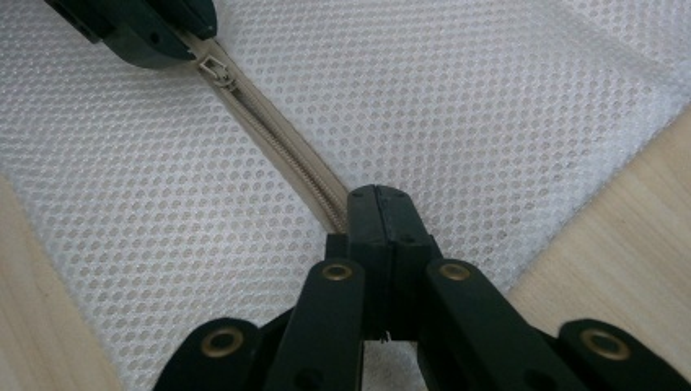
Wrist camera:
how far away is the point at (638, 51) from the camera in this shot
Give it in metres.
About 0.128 metres.
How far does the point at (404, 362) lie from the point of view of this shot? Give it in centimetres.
About 9.5 centimetres.
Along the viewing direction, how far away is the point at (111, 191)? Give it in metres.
About 0.121 metres.
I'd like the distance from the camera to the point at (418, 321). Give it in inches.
About 2.7 inches.
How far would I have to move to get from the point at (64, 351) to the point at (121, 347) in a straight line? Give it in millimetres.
About 18 millimetres.
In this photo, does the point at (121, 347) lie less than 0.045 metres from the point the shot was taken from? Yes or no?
No.
